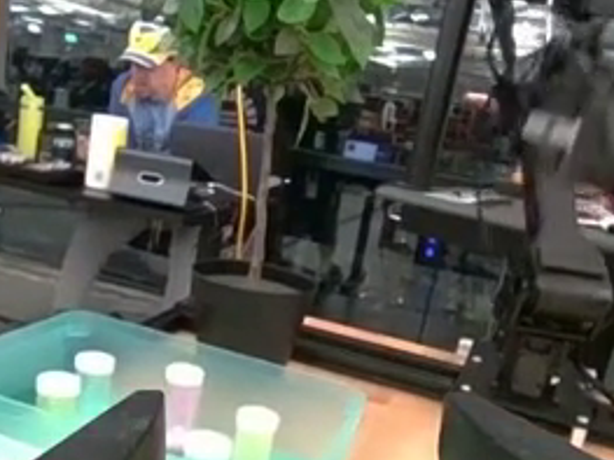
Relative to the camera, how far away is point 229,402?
1.823ft

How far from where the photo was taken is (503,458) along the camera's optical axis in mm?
84

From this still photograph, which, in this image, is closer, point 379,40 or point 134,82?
point 379,40

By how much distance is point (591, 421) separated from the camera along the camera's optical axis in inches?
27.10

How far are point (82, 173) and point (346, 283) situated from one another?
1.620 metres

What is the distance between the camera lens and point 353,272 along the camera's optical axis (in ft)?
11.191

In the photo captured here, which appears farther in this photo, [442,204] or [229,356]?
[442,204]

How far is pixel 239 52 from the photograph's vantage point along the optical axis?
0.596 m

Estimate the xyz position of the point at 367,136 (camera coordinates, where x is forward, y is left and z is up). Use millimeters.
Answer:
(3365, -252, 397)

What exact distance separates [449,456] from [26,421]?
37.5cm

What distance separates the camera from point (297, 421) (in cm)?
54.7

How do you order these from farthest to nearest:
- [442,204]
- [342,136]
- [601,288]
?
[342,136], [442,204], [601,288]

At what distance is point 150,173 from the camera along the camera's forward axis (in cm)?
201.1

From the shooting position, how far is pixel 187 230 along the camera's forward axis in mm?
2020

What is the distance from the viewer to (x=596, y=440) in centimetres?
68.6

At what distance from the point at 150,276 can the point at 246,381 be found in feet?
7.957

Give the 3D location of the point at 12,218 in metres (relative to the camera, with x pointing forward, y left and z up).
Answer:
(3.531, 1.414, 0.058)

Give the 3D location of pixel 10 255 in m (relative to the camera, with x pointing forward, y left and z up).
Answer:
(3.549, 1.439, -0.122)

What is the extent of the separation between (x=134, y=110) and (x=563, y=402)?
5.820 ft

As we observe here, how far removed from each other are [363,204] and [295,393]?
2.856 m

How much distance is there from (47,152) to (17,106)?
22.0cm

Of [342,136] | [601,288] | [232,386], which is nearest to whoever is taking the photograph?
[232,386]
